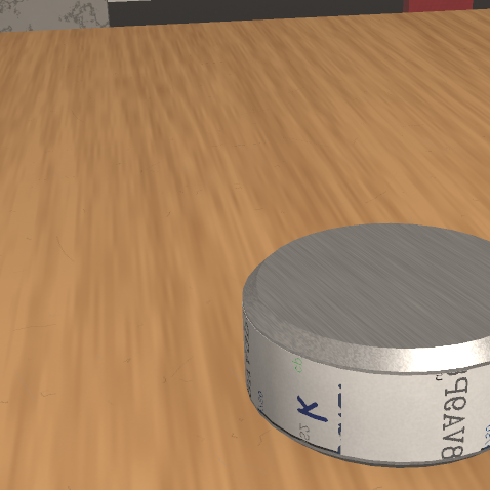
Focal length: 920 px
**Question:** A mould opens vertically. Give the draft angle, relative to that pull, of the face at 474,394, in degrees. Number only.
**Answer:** 0

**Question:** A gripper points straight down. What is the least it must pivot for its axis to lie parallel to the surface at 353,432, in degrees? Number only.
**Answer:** 0

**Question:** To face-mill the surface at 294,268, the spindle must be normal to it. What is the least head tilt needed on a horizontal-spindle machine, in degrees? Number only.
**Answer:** 90

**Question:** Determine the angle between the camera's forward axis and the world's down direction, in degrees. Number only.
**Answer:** 66

